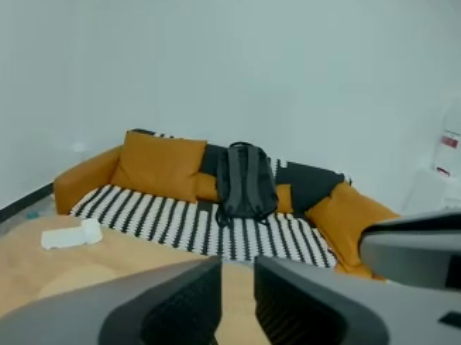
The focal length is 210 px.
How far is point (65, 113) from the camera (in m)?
1.425
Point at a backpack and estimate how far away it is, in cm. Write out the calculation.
Pixel: (246, 182)
Edge pixels: (219, 182), (274, 179)
Size in the image = √((274 − 219)² + (182 − 179)²) = 55 px
Actual size ≈ 32.2 cm
Depth = focal length × actual size ÷ size in the image = 210 × 32.2 ÷ 55 = 122.9 cm
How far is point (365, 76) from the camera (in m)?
1.228
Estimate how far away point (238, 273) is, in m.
0.681
